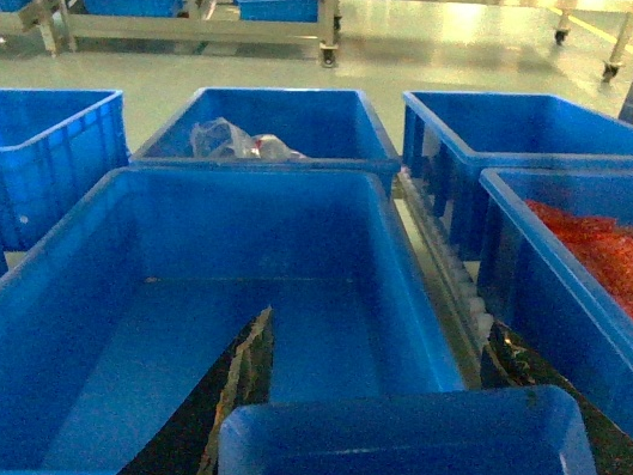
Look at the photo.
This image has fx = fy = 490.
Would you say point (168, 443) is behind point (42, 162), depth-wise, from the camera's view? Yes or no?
No

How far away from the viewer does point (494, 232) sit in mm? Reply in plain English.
About 584 mm from the camera.

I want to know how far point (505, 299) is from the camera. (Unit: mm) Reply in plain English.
Close to 554 mm.

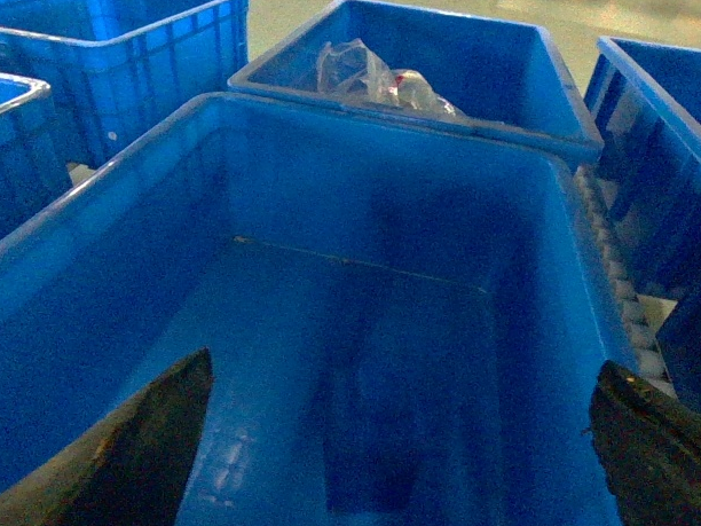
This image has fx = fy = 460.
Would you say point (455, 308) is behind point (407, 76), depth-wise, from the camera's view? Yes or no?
No

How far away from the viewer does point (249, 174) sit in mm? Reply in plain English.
About 464 mm from the camera.

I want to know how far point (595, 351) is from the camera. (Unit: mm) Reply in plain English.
Close to 227 mm.

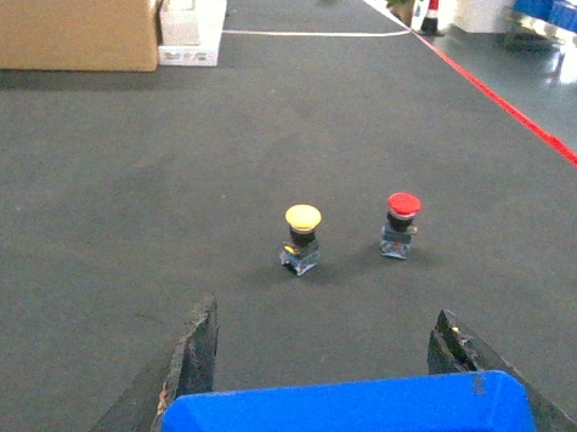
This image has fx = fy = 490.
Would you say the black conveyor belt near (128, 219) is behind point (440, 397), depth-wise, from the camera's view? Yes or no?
Yes

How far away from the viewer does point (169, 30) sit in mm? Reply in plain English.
About 1139 mm from the camera.

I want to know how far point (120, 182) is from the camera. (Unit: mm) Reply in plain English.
Close to 741 mm.

